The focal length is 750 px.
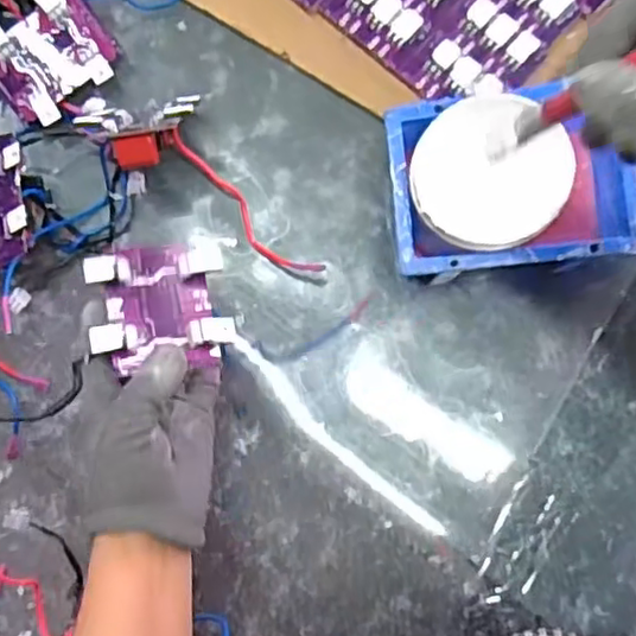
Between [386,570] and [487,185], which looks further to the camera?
[386,570]

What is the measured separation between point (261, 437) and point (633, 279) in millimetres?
296

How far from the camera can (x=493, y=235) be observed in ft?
1.63

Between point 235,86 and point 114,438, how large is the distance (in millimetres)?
331

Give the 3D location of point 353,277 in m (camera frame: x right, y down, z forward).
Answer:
(0.023, -0.029, 0.597)

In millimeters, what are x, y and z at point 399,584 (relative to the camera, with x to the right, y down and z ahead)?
(57, 199, 555)

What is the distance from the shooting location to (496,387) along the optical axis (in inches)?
22.90

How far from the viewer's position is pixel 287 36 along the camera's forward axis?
608 mm

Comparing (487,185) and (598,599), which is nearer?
(487,185)

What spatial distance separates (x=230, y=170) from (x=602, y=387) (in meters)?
0.33

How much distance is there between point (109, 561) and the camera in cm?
38.0

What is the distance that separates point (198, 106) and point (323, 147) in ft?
0.35

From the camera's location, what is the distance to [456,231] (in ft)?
1.62

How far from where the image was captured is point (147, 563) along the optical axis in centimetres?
38.4

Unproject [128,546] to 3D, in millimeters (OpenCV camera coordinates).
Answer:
(-102, 123, 382)

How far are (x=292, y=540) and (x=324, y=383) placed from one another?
0.400 ft

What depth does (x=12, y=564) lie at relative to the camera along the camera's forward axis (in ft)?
1.81

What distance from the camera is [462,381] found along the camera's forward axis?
582mm

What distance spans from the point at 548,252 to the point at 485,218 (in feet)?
0.18

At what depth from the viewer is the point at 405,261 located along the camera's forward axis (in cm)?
51.6
